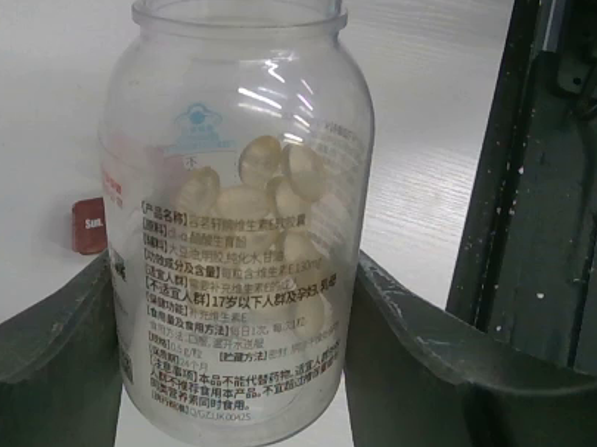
Operator: Could you estimate how far the spot at pixel (187,232) is from the camera, in cm? Digits only.
Robot: 9.7
Operator: Please tell me the depth of the spot at pixel (195,50) as seen from the camera. Give it in cm. Digits only.
Robot: 8.9
Operator: Which is further into the scene, the spot at pixel (30,67) or the spot at pixel (372,276)?
Robot: spot at pixel (30,67)
Operator: Is distance camera to the spot at pixel (2,182) smaller than 70 centimetres?
Robot: Yes.
